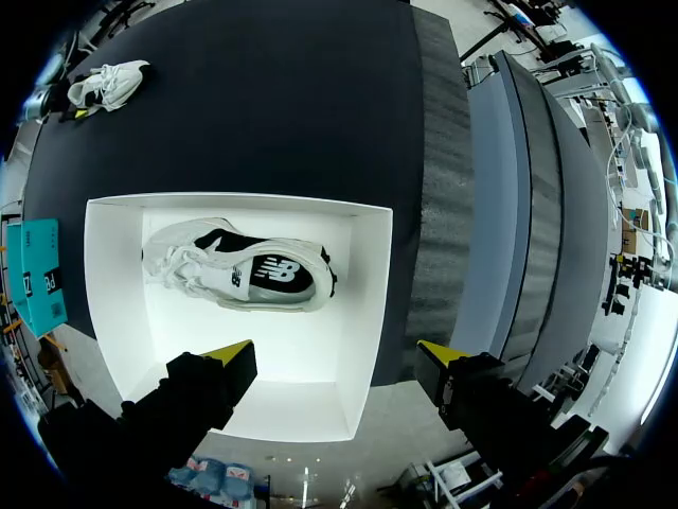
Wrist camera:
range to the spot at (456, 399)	6.1 cm
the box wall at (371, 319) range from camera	23.7 cm
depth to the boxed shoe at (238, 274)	23.3 cm
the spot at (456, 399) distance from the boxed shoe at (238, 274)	23.2 cm
